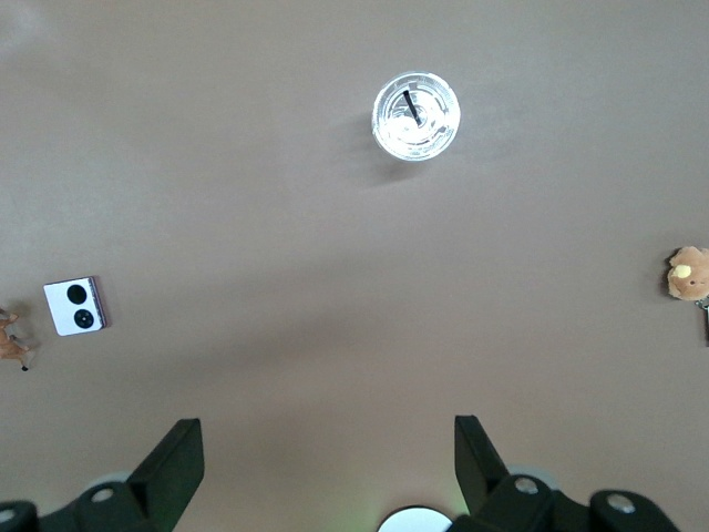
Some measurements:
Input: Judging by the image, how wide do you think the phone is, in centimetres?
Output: About 8.1 cm
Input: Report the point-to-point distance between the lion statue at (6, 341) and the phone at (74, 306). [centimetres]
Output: About 13.1 cm
